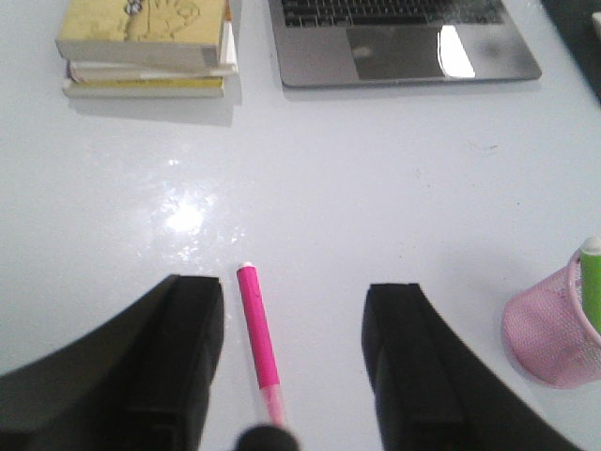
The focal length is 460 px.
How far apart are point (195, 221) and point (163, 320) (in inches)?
12.36

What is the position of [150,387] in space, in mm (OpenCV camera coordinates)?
(-26, 32, 80)

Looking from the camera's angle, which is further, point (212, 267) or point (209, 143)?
point (209, 143)

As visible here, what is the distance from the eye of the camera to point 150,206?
407 mm

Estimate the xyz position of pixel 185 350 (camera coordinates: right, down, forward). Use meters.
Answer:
(-0.022, 0.028, 0.089)

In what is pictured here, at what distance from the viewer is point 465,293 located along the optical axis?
39.6 centimetres

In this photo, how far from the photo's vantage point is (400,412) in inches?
2.97

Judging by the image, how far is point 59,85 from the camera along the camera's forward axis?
1.523ft

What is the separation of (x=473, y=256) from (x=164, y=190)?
284 mm

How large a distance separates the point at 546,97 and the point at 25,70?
55.9cm

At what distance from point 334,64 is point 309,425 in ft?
1.175

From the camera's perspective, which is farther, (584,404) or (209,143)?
(209,143)

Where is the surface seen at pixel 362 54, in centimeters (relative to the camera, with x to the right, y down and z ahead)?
(6.8, -16.7, 51.7)

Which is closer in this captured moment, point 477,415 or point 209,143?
point 477,415

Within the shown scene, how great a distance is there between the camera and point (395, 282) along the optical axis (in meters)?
0.392

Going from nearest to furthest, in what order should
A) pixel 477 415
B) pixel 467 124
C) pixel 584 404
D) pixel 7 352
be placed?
pixel 477 415 < pixel 7 352 < pixel 584 404 < pixel 467 124

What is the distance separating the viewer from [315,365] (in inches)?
13.96

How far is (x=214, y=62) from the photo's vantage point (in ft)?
1.448

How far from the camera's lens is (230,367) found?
34.7 cm

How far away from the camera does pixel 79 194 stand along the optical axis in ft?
1.329

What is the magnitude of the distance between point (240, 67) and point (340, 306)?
0.927 feet

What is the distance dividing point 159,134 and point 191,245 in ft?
0.407

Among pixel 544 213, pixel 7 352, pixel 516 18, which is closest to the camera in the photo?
pixel 7 352
